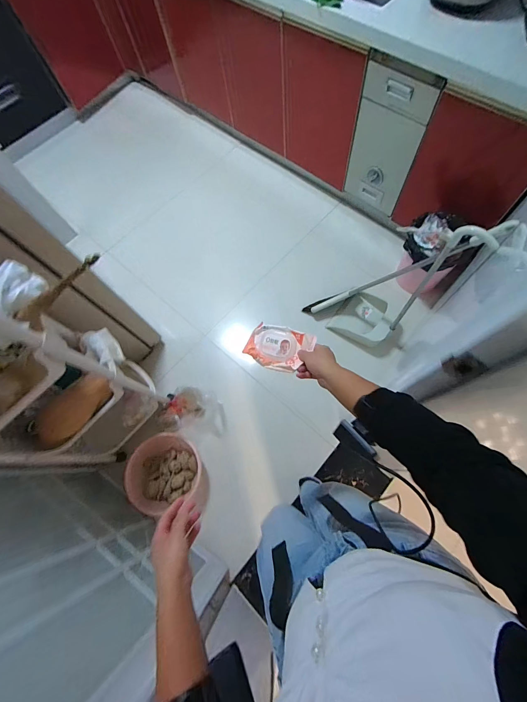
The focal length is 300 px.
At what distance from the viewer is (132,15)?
1.679 metres

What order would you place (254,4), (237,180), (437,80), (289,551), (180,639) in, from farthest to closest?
(237,180) > (254,4) > (437,80) > (289,551) > (180,639)

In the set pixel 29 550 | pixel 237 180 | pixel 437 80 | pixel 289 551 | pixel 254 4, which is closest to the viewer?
pixel 289 551

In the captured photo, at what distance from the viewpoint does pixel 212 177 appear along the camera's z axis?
192.6 centimetres

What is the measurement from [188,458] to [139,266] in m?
1.056

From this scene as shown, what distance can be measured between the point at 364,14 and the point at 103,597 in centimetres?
183.4

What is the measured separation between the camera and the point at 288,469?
1241 mm

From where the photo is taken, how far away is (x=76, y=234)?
1.696 m

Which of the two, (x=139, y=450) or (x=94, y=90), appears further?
(x=94, y=90)

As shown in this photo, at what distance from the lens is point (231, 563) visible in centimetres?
115.6

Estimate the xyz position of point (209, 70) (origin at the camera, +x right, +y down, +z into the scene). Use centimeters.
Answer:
(-29.4, -155.6, 169.0)

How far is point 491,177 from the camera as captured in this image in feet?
3.997

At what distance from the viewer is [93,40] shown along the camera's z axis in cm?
174.3

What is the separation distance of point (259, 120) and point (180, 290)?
97.9cm

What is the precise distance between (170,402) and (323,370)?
976 mm

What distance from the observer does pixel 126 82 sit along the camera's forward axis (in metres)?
1.959

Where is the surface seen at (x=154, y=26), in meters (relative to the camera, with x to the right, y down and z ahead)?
(-0.599, -1.807, 1.705)

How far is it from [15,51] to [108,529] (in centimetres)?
234.6

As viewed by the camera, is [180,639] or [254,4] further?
[254,4]

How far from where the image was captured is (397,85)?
1.003 meters

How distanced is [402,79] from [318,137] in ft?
1.533

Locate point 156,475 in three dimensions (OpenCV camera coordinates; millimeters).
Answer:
(-416, 489, 1226)
